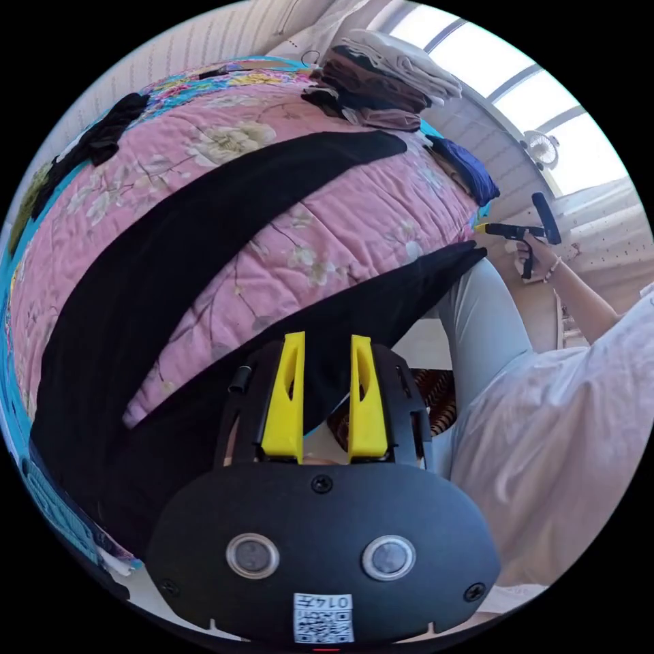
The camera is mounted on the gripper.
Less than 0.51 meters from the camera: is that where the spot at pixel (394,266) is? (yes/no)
Yes
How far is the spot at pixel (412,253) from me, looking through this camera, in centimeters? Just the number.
33.7
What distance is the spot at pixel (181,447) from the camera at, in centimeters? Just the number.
16.9
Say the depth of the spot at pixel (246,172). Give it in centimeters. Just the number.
25.0
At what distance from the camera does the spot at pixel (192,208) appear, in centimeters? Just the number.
21.5
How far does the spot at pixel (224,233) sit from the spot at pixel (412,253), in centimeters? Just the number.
33.2
